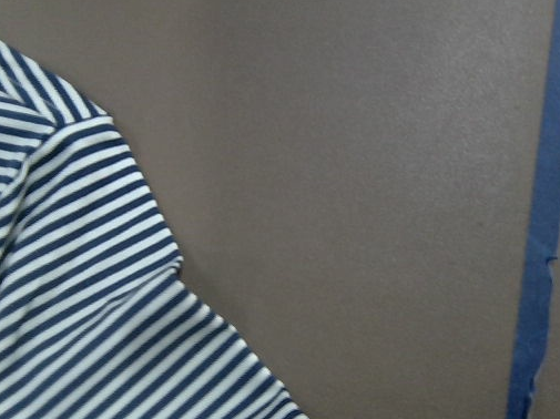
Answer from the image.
How far off is point 454,72 from whoever took this picture? Give it in inches. 7.4in.
Estimate the distance from the camera to point 224,42. Give it in inches. 8.0in.
Checking: how far is point 75,417 from my camera right now? Give it in inches. 6.8in.
what is distance of point 160,221 to the camera
Give it in inches. 7.4in.
How far does point 176,218 lie from the point of view of this shot? Give it in inches. 7.4in.
